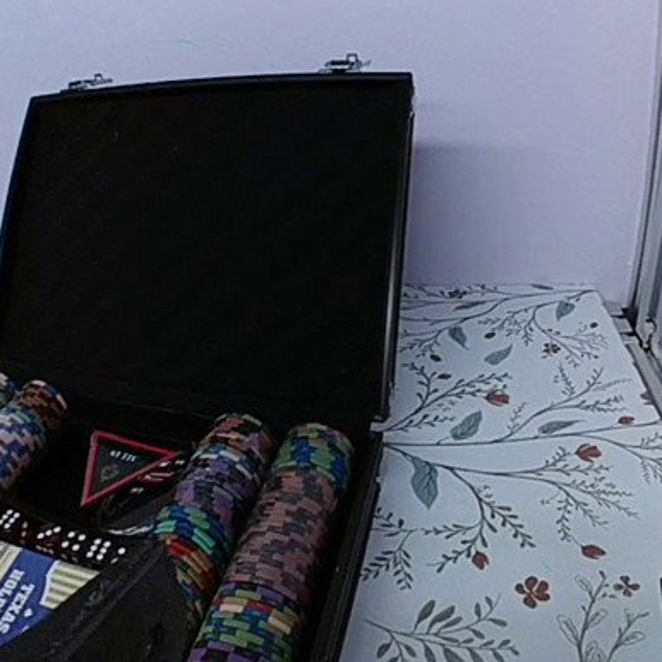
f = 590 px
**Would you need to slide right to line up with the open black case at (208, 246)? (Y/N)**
N

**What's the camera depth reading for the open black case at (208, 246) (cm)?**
~33.9 cm

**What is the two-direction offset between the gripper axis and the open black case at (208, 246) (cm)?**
left by 12.6 cm; down by 4.1 cm

